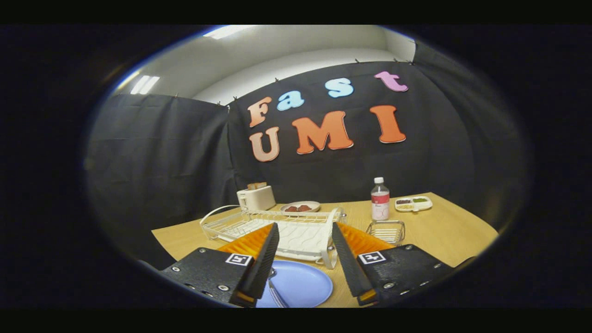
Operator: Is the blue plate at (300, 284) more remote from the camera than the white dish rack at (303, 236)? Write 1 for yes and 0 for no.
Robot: 0
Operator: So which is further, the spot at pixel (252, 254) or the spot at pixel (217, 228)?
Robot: In this photo, of the spot at pixel (252, 254) and the spot at pixel (217, 228), the more distant one is the spot at pixel (217, 228).
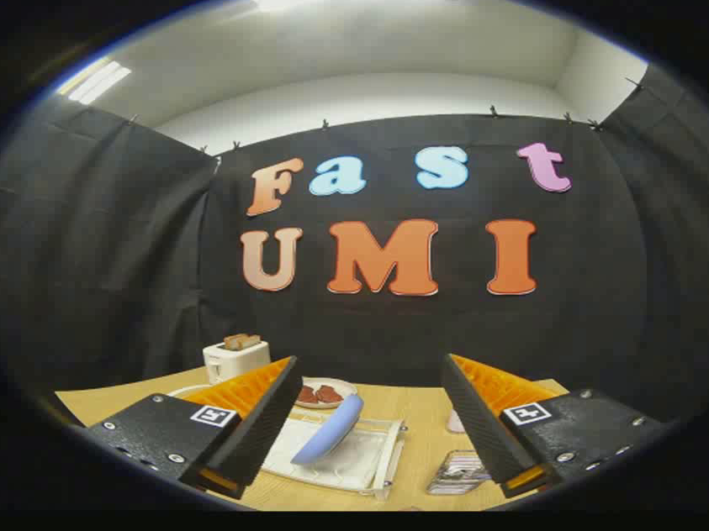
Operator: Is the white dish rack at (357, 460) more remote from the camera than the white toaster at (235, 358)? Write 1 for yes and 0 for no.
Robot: 0
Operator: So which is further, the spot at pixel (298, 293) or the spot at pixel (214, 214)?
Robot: In this photo, of the spot at pixel (298, 293) and the spot at pixel (214, 214), the more distant one is the spot at pixel (214, 214).
